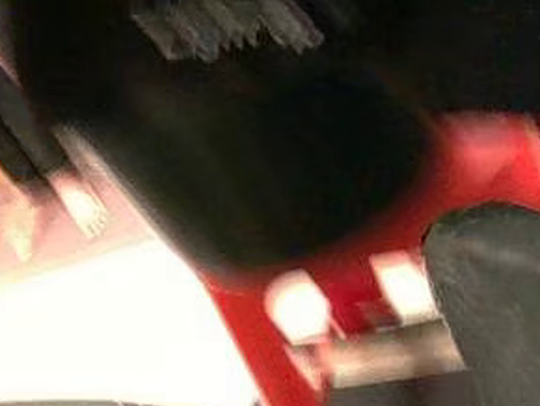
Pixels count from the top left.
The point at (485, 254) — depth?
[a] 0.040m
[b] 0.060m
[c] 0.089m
c

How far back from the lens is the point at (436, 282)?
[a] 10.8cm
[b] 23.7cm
a

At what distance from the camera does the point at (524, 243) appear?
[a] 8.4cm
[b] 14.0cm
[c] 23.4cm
a

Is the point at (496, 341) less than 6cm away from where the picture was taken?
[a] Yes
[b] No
b

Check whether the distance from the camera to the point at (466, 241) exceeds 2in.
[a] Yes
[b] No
a

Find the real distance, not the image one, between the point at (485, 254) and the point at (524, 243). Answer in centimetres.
0.6cm

